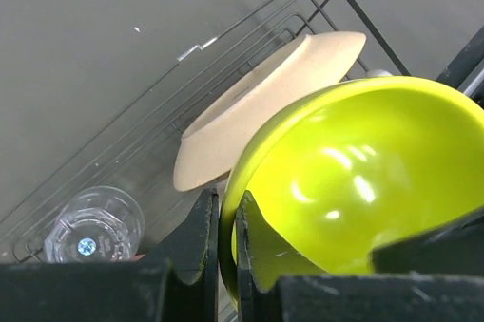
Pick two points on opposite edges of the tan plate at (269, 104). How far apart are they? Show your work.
Real size ≈ 17.2 cm
Edge pixels: (173, 176), (348, 31)
Size in the image = √((348 − 173)² + (176 − 31)²) = 227 px
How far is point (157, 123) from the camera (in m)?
0.41
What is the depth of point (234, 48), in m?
0.43
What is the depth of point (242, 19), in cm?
43.4
